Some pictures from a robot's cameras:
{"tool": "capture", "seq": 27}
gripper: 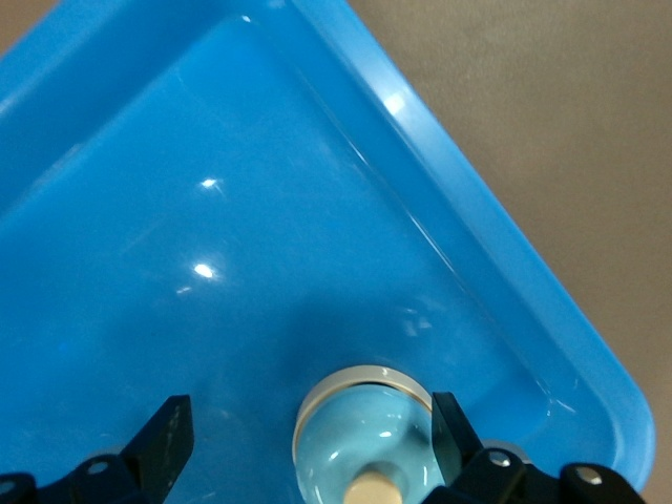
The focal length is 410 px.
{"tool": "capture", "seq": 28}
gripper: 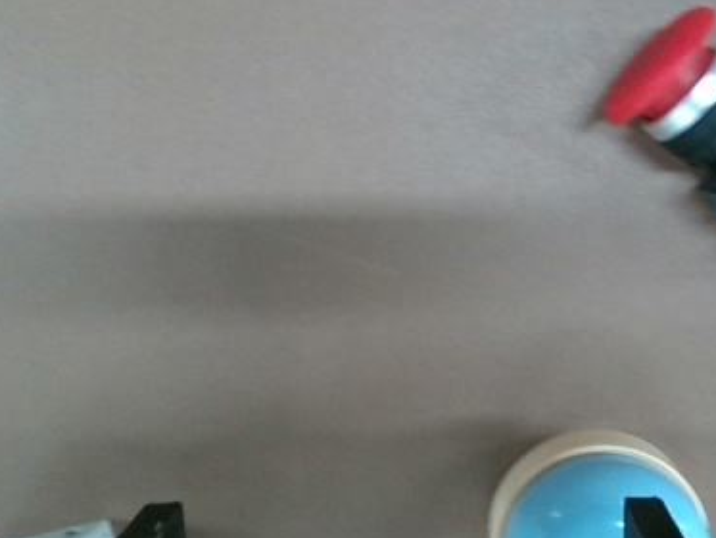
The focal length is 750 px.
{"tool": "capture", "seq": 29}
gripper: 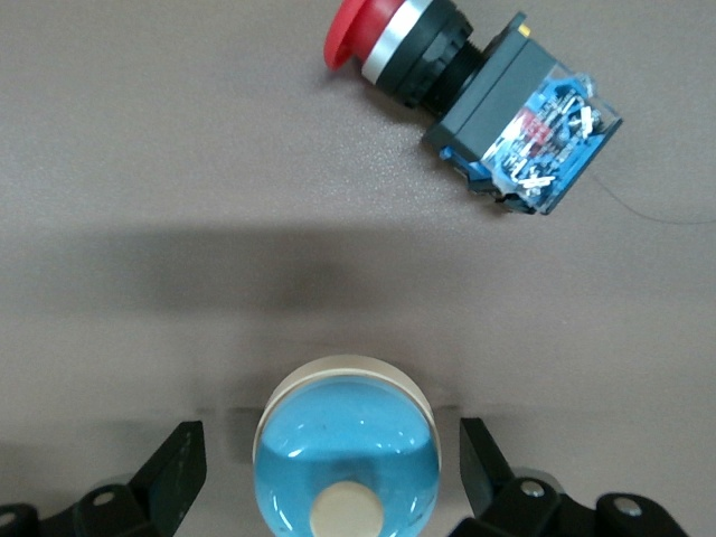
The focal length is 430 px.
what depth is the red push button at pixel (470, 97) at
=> 0.113 m
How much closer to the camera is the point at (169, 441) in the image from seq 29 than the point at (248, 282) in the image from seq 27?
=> 0.042 m
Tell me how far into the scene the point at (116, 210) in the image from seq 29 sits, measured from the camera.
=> 0.145 m
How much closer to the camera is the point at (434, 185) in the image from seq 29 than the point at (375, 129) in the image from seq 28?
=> 0.071 m
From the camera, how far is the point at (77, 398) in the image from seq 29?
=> 0.154 m
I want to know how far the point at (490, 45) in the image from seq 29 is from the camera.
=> 0.123 m
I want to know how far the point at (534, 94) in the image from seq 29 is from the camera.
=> 0.113 m
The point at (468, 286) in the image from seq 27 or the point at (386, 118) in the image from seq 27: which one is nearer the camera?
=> the point at (386, 118) in the image from seq 27
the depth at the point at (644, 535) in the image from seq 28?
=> 0.128 m
